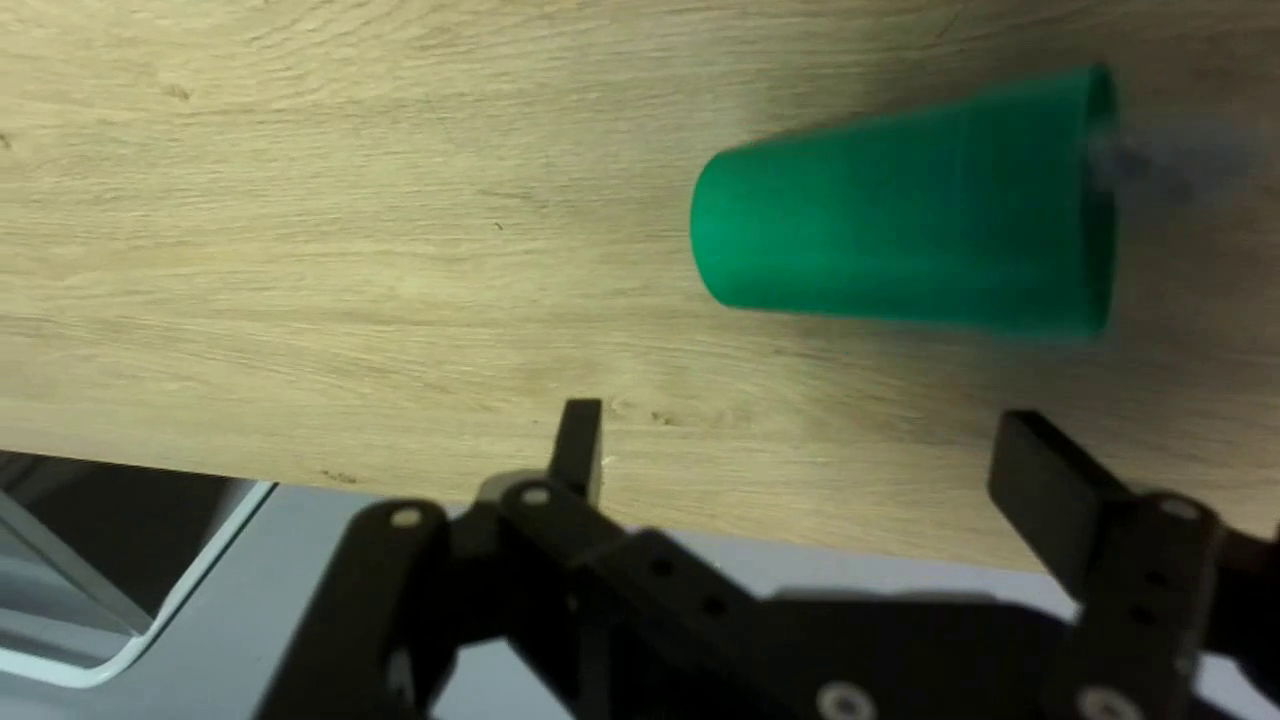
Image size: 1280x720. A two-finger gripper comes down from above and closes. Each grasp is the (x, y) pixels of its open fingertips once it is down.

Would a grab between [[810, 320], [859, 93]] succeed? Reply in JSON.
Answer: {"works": true}

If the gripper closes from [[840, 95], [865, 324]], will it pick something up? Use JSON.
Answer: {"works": true}

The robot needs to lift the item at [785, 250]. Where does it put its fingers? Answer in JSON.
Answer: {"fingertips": [[879, 67], [940, 342]]}

